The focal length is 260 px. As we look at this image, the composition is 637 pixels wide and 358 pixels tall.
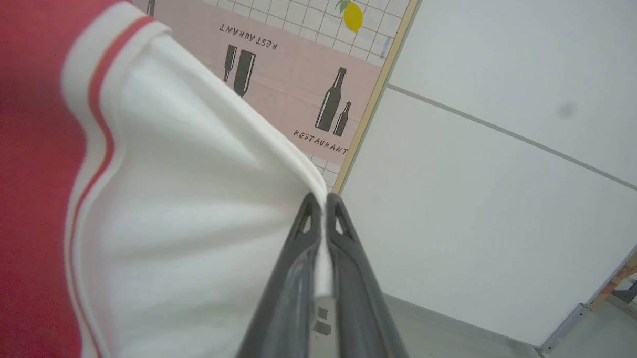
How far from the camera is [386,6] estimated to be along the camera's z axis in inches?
27.11

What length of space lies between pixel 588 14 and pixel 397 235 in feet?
3.091

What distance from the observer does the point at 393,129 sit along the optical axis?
92.5 centimetres

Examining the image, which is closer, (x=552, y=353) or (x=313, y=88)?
(x=313, y=88)

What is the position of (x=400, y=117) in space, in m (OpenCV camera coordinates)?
(0.288, -0.215, 0.907)

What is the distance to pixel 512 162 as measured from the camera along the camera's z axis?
36.04 inches

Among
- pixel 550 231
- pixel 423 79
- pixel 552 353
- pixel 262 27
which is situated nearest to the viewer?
pixel 262 27

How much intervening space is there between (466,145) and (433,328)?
833 mm

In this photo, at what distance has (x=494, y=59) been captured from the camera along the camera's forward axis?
81.1 centimetres

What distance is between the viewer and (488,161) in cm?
92.5

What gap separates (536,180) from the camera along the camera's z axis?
3.035 feet

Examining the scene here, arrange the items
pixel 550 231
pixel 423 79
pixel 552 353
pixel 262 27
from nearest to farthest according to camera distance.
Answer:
1. pixel 262 27
2. pixel 423 79
3. pixel 550 231
4. pixel 552 353

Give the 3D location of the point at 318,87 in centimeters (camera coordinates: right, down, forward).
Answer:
(0.1, -26.9, 75.8)

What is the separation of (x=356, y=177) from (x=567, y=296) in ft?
3.415

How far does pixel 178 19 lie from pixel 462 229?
3.966 feet

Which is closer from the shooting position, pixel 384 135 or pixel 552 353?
pixel 384 135

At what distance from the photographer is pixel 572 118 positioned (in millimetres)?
843

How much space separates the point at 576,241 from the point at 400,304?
733 millimetres

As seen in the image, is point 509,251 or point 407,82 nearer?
point 407,82

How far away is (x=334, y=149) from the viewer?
2.649 feet

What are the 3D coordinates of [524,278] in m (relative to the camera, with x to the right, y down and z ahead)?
(0.854, 0.414, 1.060)

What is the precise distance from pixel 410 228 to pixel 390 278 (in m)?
0.258

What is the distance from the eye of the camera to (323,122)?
0.788 m
